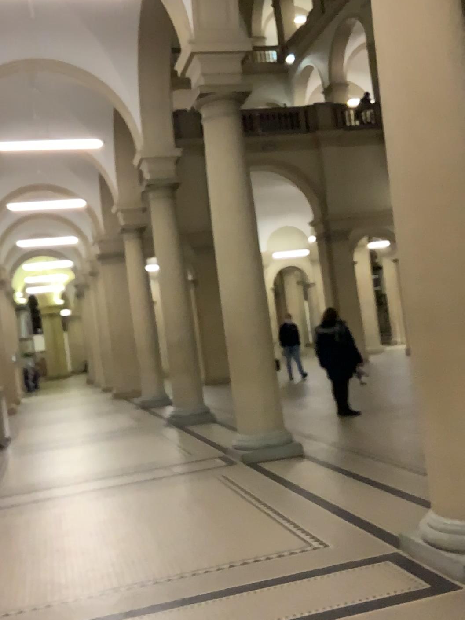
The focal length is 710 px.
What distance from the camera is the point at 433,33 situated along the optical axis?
12.9ft

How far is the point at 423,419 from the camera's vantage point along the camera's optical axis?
397cm

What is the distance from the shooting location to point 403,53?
3954mm

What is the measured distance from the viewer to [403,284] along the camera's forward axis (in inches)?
156

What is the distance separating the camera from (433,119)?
389 centimetres

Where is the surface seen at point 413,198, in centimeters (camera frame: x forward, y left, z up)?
(394, -100, 62)

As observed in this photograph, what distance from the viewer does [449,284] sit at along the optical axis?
391 centimetres

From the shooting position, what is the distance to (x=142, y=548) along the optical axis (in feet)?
15.9

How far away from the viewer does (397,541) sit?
172 inches

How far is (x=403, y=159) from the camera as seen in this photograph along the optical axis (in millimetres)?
3977

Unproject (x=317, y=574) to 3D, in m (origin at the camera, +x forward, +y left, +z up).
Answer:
(3.97, -0.48, -1.50)
